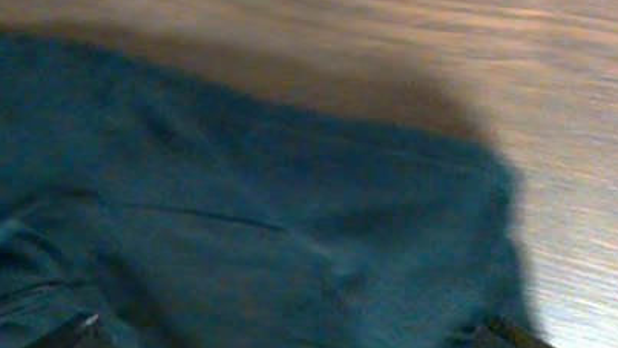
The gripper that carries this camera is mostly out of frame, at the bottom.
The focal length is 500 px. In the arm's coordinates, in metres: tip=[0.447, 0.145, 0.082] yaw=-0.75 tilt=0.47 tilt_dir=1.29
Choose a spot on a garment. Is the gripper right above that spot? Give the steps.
Garment: at (68, 183)
Where the gripper would land: (343, 258)
Offset right in the image ≈ -0.112 m
Offset up in the image ≈ 0.024 m
Image right, in the arm's axes = (cos(yaw), sin(yaw)) = (cos(-0.75), sin(-0.75)) = (0.732, -0.682)
Image up, in the arm's axes = (-sin(yaw), cos(yaw)) = (0.682, 0.732)
Move = offset right · image right + offset up · image up = -0.112 · (0.732, -0.682) + 0.024 · (0.682, 0.732) = (-0.066, 0.094) m
Target = tip + move = (0.447, 0.145) + (-0.066, 0.094) = (0.381, 0.239) m
Length of the move = √((-0.066)² + 0.094²) = 0.115 m
Lined up (within 0.02 m)? 0.115 ≥ 0.02, so no
